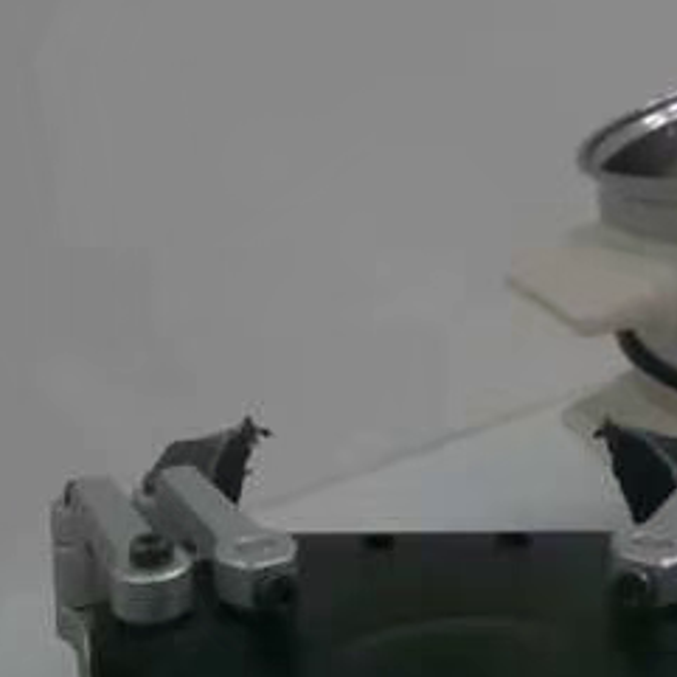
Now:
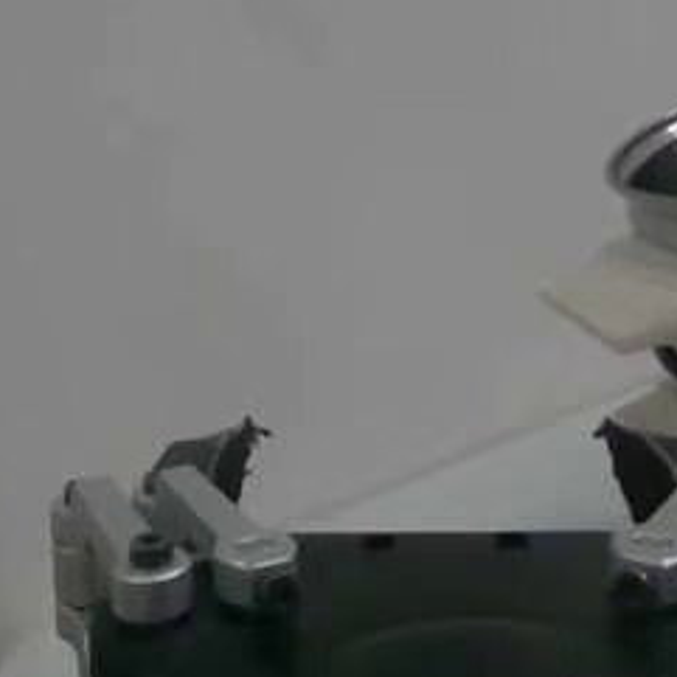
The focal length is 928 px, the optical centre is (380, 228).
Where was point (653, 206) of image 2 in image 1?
[623, 189]
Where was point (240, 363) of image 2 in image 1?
[200, 348]
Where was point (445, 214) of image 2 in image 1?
[416, 206]
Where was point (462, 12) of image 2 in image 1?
[442, 2]
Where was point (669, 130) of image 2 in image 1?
[645, 121]
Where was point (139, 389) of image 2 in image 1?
[94, 369]
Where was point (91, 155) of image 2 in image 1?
[56, 127]
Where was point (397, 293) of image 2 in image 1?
[363, 284]
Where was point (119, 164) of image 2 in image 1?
[85, 137]
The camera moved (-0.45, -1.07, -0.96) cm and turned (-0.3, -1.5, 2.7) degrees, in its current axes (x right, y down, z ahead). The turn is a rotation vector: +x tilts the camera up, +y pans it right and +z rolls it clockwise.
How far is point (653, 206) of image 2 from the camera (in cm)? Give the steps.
Match in image 1: (623, 189)
Lens distortion: small
Corrected for the turn = (623, 189) rotated by (0.3, 1.5, -2.7) degrees = (647, 172)
Shift in y = 172 - 206 = -34 px
Pixels from centre = 172 - 228 = -56 px
Depth = (focal length · move down - pixels from centre · move ahead) / shift = (928 · (-1.07) - (-56) · (-0.96)) / (-34) = (-992.96 - 53.76) / (-34) = -1046.72 / (-34) = 30.8 cm
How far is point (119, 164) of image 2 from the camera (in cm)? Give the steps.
Match in image 1: (85, 137)
Lens distortion: small
Corrected for the turn = (85, 137) rotated by (0.3, 1.5, -2.7) degrees = (107, 146)
Shift in y = 146 - 164 = -18 px
Pixels from centre = 146 - 228 = -82 px
Depth = (focal length · move down - pixels from centre · move ahead) / shift = (928 · (-1.07) - (-82) · (-0.96)) / (-18) = (-992.96 - 78.72) / (-18) = -1071.68 / (-18) = 59.5 cm
